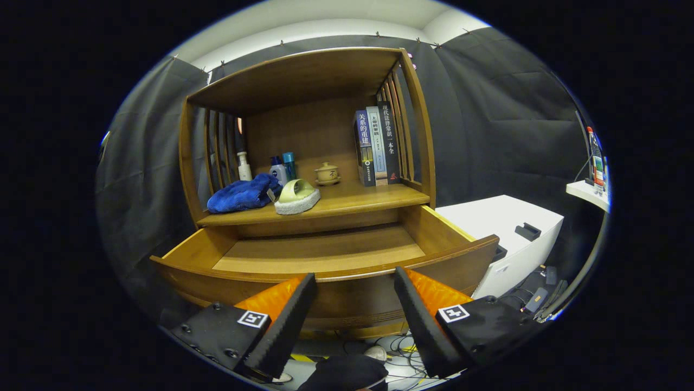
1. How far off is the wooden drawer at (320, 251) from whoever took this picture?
The depth is 0.406 metres.
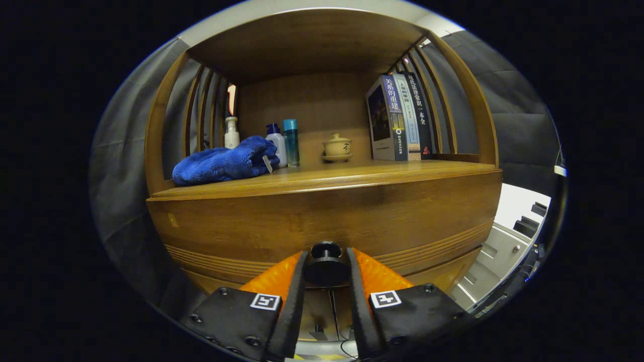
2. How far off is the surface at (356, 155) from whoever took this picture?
The depth is 0.525 metres.
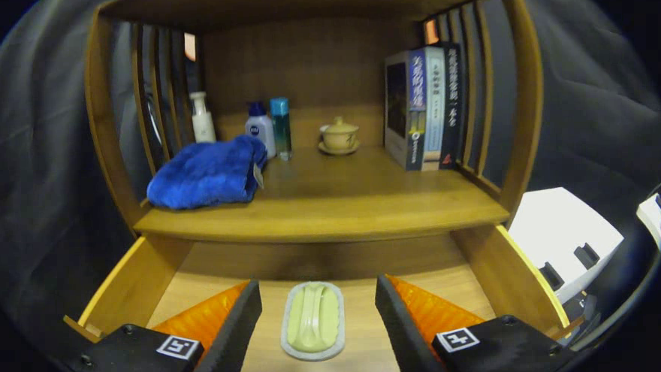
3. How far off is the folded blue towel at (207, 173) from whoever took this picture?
The depth is 0.341 metres.
